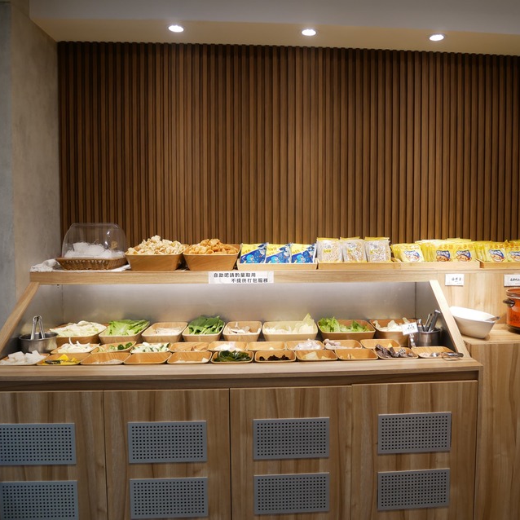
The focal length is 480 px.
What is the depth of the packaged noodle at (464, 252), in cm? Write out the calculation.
Edges: (452, 251), (475, 252)
Real size ≈ 14.1 cm
Apparent size = sqrt((475 - 452)^2 + (252 - 251)^2) = 23 px
Distance from the camera = focal length * real size / apparent size = 480 * 14.1 / 23 = 294.3 cm
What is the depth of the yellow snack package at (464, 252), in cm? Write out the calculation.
Edges: (452, 251), (475, 251)
Real size ≈ 13.8 cm
Apparent size = 475 - 452 = 23 px
Distance from the camera = focal length * real size / apparent size = 480 * 13.8 / 23 = 288.0 cm
